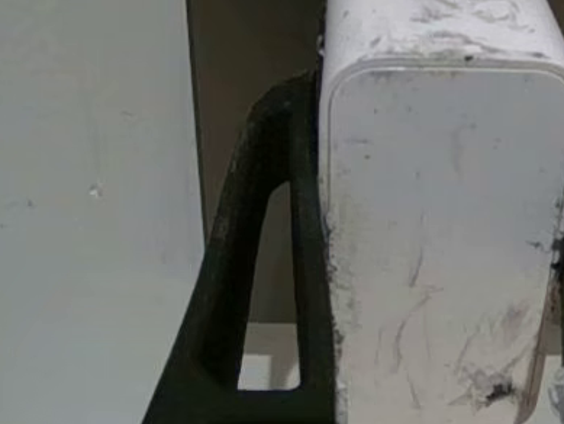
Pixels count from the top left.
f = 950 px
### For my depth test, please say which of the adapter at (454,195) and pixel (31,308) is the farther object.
Pixel (31,308).

